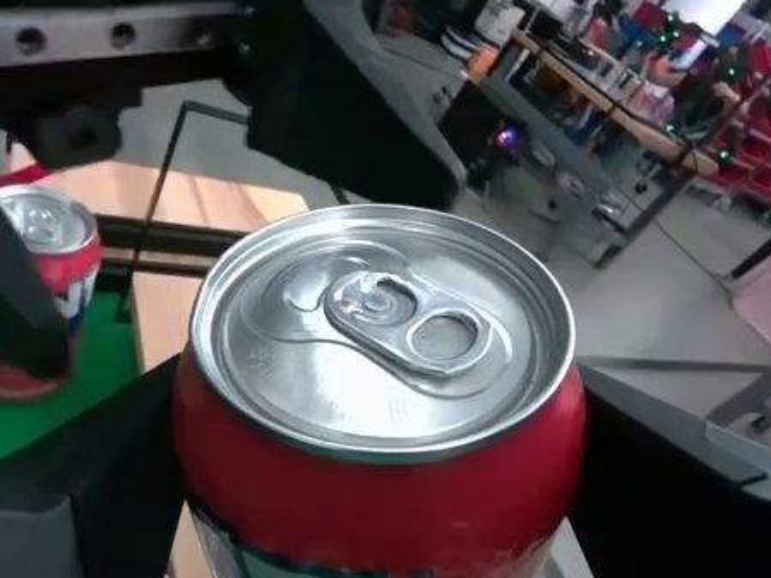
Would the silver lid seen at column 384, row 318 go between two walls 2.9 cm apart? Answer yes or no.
No
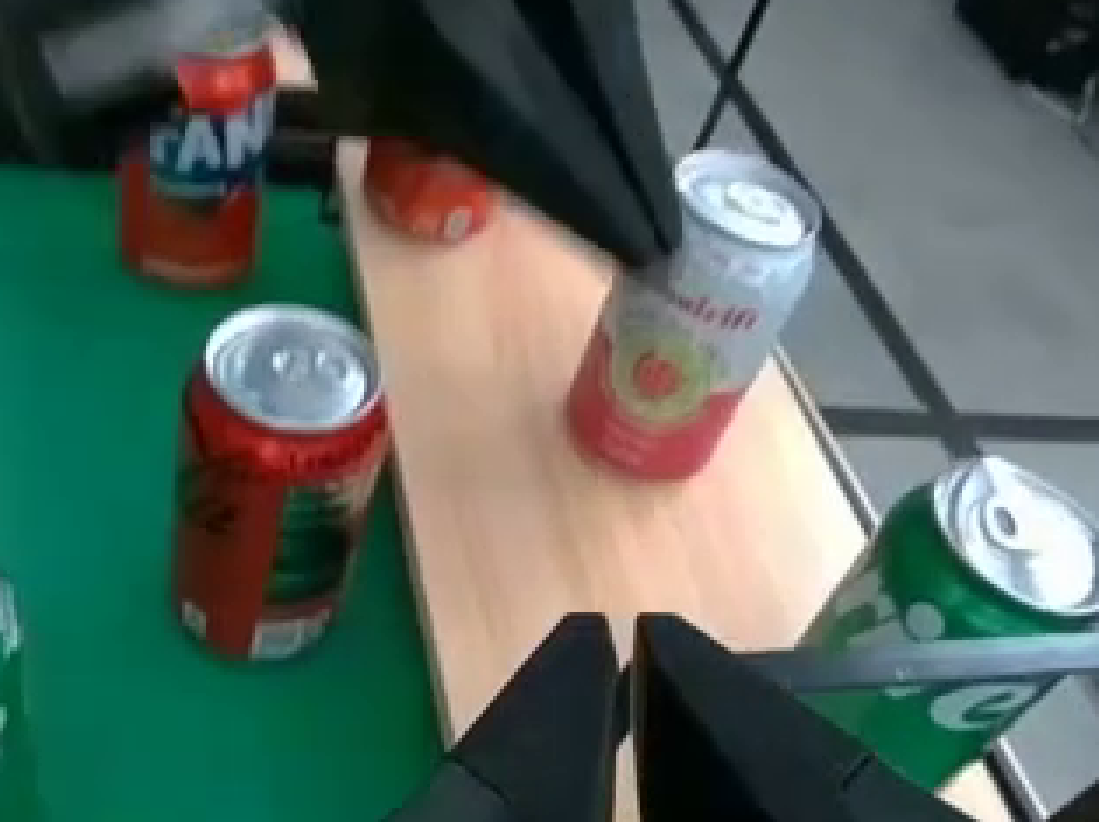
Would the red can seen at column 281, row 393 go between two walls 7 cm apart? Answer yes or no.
Yes
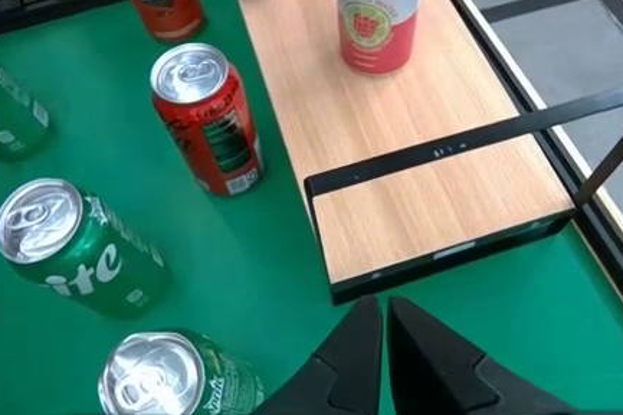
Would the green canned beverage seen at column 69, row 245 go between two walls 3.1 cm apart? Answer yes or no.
No
